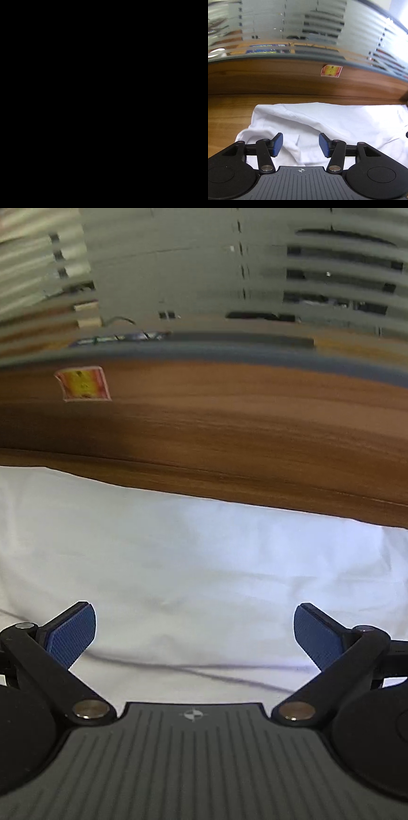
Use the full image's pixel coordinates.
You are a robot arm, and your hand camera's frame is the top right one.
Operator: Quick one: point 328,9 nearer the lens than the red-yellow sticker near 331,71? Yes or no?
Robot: Yes
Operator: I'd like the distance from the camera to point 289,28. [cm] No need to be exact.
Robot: Around 21 cm
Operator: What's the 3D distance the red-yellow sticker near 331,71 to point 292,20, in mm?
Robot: Around 161 mm
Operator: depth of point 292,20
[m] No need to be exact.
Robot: Around 0.20 m
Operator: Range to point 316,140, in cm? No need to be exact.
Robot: Around 23 cm
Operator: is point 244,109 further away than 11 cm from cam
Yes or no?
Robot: Yes
